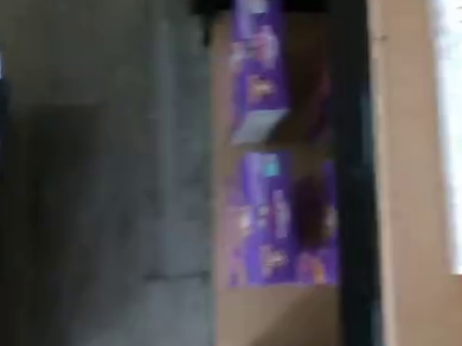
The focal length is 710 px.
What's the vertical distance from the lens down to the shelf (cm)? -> The camera is at 28.2 cm.
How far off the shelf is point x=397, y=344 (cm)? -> It's 0.0 cm up.
